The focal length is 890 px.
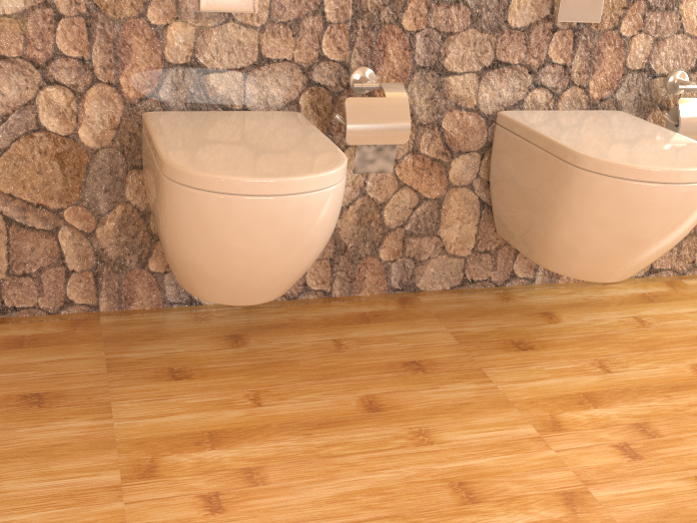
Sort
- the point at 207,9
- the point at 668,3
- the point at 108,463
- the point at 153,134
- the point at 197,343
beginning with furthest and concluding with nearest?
1. the point at 668,3
2. the point at 197,343
3. the point at 207,9
4. the point at 153,134
5. the point at 108,463

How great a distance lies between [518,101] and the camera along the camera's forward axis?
2250 mm

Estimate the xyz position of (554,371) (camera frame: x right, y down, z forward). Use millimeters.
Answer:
(475, 254, 2072)

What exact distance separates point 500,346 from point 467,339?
3.2 inches

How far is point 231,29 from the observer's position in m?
1.95

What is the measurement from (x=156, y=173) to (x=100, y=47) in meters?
0.36

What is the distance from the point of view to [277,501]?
5.10ft

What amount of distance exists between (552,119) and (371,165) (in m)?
0.49

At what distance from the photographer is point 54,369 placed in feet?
6.20

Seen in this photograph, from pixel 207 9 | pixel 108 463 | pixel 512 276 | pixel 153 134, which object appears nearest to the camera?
pixel 108 463

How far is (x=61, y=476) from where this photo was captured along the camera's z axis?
5.13ft

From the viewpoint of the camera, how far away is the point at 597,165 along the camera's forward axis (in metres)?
1.89

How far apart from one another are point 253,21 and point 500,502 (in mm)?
1141

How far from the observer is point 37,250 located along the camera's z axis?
2017 mm

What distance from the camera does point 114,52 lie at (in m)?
1.90

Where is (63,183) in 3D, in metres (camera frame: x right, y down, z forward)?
(-0.64, -0.18, 1.97)

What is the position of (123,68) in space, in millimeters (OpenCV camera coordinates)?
(-494, -424, 1915)

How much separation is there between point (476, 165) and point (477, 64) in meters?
0.26

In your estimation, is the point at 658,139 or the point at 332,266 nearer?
the point at 658,139

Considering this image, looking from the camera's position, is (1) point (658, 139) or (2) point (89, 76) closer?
(2) point (89, 76)

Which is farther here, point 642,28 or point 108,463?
point 642,28

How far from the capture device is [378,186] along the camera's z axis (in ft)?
7.29

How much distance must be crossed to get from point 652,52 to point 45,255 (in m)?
1.60
